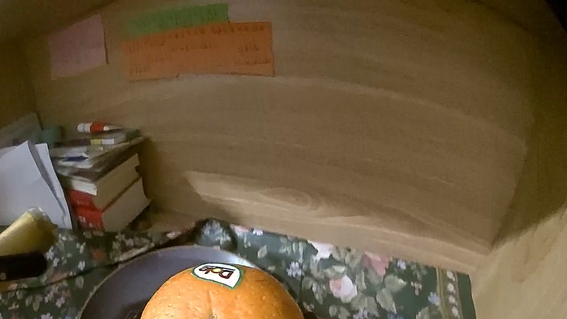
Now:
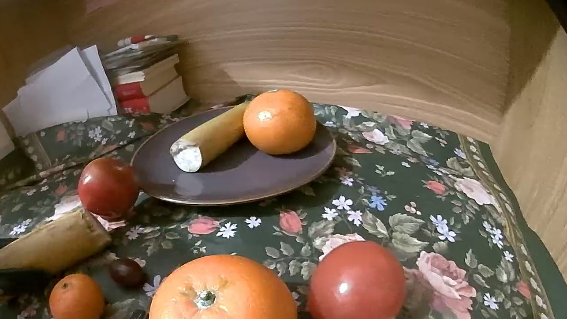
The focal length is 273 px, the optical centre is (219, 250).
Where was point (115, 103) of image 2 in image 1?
[68, 211]
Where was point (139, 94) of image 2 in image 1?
[92, 206]
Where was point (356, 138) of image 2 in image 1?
[321, 295]
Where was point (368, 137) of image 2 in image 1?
[334, 289]
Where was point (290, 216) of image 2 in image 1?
out of view
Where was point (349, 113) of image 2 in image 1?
[319, 253]
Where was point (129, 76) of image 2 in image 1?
[81, 184]
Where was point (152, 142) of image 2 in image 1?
[99, 296]
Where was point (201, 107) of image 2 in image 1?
[161, 215]
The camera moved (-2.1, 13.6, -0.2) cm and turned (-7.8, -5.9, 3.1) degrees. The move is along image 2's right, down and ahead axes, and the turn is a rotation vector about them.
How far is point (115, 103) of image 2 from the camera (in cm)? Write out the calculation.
Match in image 1: (68, 211)
Lens distortion: too large to triangulate
Estimated depth ≈ 36.1 cm
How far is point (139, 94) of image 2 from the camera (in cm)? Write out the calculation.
Match in image 1: (92, 206)
Lens distortion: too large to triangulate
Estimated depth ≈ 34.6 cm
